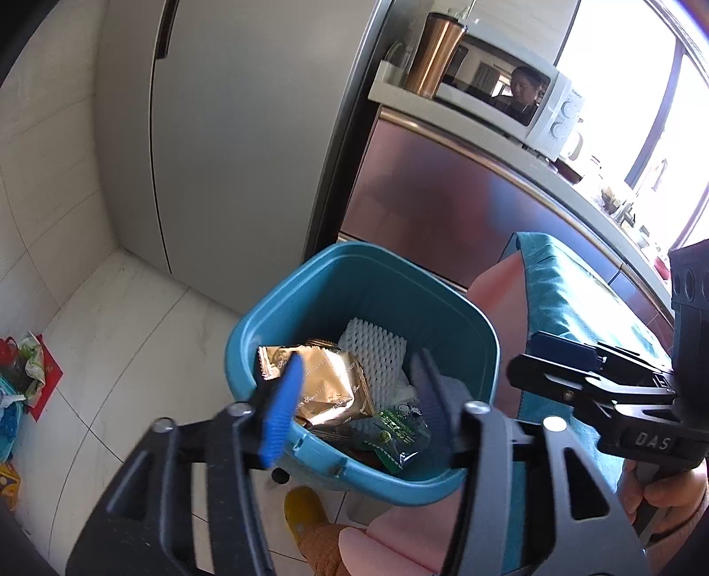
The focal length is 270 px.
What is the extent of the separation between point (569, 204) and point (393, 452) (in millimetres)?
580

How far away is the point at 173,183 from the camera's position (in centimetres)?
56.8

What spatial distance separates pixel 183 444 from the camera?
0.203 feet

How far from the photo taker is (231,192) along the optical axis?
0.547 m

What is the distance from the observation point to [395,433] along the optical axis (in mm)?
223

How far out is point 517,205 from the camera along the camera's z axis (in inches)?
19.15

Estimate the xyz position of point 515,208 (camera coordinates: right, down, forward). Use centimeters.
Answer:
(33.4, -16.5, 49.3)

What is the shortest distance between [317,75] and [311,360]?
0.432 meters

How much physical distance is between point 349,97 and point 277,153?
174mm

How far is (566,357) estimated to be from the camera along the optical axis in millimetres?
143

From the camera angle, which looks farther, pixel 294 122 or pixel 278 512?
pixel 278 512

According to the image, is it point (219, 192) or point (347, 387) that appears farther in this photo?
point (219, 192)

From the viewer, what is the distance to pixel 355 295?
29.5 cm

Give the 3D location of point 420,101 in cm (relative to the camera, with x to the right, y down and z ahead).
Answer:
(11.8, -34.6, 41.4)

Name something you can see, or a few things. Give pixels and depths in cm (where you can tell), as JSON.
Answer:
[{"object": "crinkled gold foil wrapper", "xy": [327, 381], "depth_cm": 22.5}, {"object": "teal plastic bin", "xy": [461, 318], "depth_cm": 26.1}, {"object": "white foam mesh sleeve", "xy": [377, 355]}]

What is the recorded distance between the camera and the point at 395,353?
29.6 centimetres

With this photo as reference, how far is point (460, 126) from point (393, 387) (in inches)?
18.20

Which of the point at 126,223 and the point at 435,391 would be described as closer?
the point at 435,391
